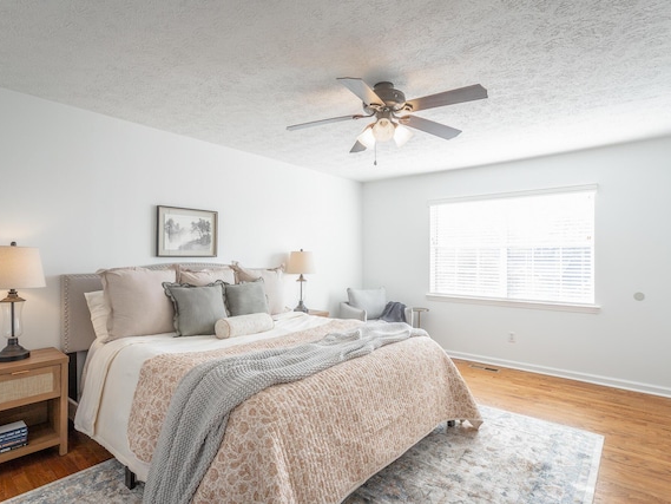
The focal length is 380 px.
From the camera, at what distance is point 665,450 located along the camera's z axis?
2.73 metres

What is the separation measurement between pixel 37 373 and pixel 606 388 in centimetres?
492

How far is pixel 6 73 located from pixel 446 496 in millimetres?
3647

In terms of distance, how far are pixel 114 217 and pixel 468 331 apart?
4161 millimetres

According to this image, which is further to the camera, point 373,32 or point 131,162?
point 131,162

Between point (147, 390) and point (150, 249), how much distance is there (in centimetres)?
164

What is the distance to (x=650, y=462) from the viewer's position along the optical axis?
258cm

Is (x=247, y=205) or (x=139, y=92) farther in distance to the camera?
(x=247, y=205)

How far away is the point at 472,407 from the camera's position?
2888 millimetres

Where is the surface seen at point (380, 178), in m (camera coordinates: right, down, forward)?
(0.65, -1.06, 5.62)

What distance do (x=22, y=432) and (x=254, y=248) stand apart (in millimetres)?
2488

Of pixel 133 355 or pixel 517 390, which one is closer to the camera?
pixel 133 355

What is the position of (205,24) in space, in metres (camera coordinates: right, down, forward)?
(-0.63, -1.11, 1.85)

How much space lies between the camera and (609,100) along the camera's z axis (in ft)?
9.42

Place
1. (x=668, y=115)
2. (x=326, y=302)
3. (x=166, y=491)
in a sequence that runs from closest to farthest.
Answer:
(x=166, y=491) → (x=668, y=115) → (x=326, y=302)

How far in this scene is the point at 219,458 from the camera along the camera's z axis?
62.4 inches

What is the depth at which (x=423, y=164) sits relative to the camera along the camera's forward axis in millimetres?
4718

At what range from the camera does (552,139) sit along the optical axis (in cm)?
379

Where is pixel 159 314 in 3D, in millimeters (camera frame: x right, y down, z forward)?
(-1305, 464, 2806)

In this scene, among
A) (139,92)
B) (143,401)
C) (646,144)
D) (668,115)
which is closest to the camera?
(143,401)

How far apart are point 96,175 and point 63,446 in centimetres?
198

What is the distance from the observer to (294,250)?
4.78m

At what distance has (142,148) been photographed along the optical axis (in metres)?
3.30
